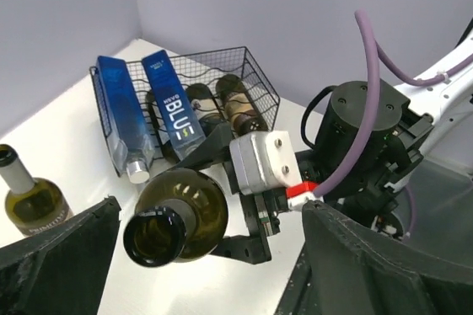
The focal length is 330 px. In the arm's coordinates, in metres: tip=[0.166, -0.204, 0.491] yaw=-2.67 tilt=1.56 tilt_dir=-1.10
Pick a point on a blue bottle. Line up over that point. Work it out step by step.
Blue bottle: pixel (129, 141)
Spot straight below the gripper: below the picture
Error right in the picture ~ -0.132 m
Error up in the picture ~ 0.310 m
Picture right, in the arm's axes = (cos(yaw), sin(yaw)) = (cos(-2.67), sin(-2.67)) = (-0.891, -0.454)
Picture up, in the arm's axes = (-sin(yaw), cos(yaw)) = (0.454, -0.891)
Move = error right * picture right + error up * picture up = -0.132 * (-0.891, -0.454) + 0.310 * (0.454, -0.891) = (0.258, -0.216) m
Target = tip + move = (0.166, -0.204) + (0.258, -0.216) = (0.424, -0.420) m
Length of the move = sqrt(0.258**2 + (-0.216)**2) = 0.336 m
Already lined up (within 0.02 m)? 0.336 >= 0.02, so no
